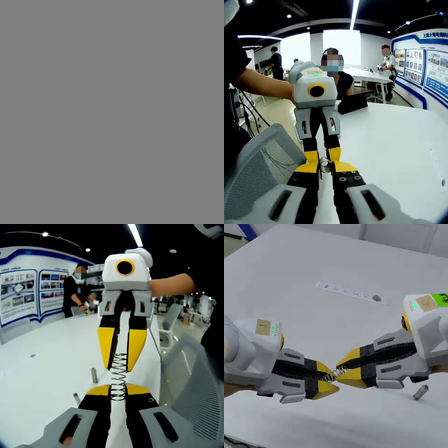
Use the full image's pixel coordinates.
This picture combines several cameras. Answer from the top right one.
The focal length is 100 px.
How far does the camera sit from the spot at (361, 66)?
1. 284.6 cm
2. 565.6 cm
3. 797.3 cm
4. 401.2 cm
4
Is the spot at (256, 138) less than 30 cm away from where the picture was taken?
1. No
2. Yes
2
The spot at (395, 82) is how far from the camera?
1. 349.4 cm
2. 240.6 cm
1
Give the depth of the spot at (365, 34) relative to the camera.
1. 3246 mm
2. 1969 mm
1
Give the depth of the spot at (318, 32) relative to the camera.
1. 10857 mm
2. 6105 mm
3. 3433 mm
3
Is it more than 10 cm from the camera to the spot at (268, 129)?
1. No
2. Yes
2
